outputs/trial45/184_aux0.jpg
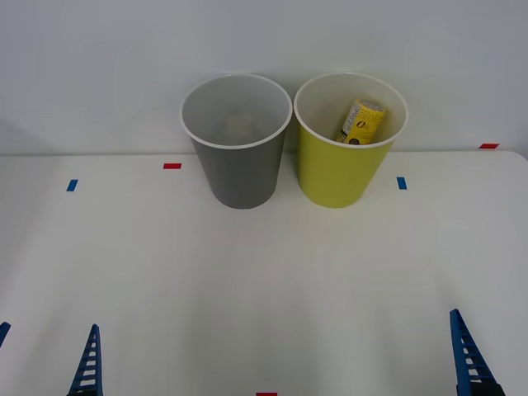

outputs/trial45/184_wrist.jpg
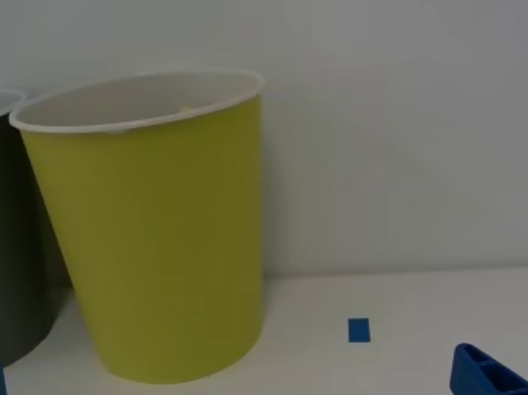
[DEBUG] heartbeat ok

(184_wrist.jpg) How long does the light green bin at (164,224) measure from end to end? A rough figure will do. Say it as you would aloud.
Two hundred seventy-seven millimetres.
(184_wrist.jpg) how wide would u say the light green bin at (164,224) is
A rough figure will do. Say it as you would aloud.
One hundred sixty-six millimetres.
